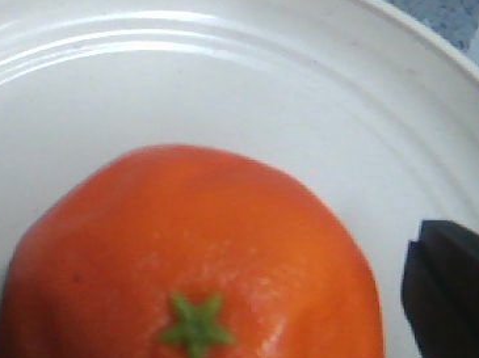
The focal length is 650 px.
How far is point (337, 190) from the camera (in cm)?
16.8
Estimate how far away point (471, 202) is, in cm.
17.0
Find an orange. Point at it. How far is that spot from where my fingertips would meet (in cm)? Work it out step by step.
Where the fingertips would meet: pixel (171, 301), depth ~ 11.6 cm
Orange: pixel (189, 315), depth ~ 9.6 cm
Ahead = object depth - fingertip depth = 9.6 - 11.6 = -2.0 cm
Right of the fingertips ~ 0.3 cm
Down from the fingertips ~ -0.4 cm
Distance = sqrt(ahead**2 + right**2 + down**2) = sqrt((-2.0)**2 + 0.3**2 + (-0.4)**2) = 2.1 cm
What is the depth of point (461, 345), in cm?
10.1
